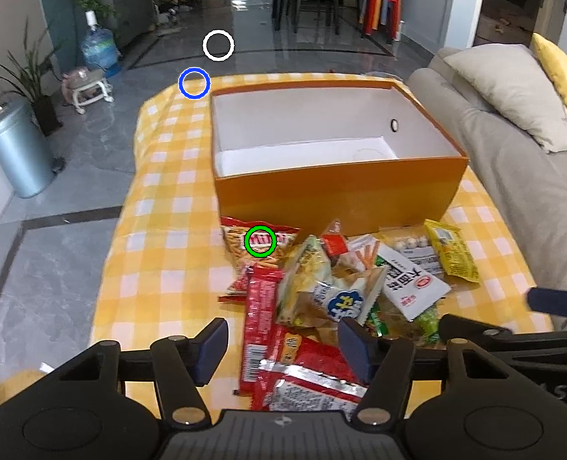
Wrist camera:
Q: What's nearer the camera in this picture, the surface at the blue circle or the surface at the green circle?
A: The surface at the green circle
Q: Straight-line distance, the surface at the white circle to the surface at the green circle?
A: 251.9 cm
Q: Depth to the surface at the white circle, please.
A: 224.1 cm
